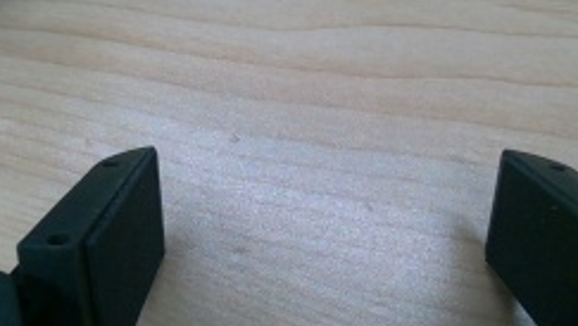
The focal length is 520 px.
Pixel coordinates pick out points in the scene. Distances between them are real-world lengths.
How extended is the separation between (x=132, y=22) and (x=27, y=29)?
0.027 metres

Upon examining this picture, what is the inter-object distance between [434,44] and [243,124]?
55mm

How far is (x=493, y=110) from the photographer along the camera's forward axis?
125 mm

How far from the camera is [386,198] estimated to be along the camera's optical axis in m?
0.113

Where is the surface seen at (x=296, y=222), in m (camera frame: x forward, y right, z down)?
(0.110, 0.002, 0.013)

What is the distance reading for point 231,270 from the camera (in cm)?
10.5

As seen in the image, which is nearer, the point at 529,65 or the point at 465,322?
the point at 465,322

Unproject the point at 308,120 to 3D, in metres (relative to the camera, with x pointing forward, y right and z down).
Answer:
(0.122, 0.004, -0.010)

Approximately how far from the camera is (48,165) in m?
0.114

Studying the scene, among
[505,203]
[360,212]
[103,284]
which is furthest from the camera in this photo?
[360,212]

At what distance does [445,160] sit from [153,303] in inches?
2.77

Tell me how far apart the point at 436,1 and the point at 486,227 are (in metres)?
0.065

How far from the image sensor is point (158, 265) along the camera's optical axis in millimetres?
103

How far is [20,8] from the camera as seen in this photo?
5.38 inches

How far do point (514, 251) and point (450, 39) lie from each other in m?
0.069

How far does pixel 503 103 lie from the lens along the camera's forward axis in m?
0.126

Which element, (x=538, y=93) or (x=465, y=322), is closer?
(x=465, y=322)

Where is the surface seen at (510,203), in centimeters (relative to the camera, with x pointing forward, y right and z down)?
(8.7, 3.7, 0.7)

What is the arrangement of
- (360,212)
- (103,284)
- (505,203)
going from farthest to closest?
(360,212)
(505,203)
(103,284)

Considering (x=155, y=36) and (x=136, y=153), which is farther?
(x=155, y=36)

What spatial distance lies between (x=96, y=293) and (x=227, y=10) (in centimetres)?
9.2

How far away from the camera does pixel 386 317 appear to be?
10.2cm

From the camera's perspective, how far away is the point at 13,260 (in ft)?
0.340
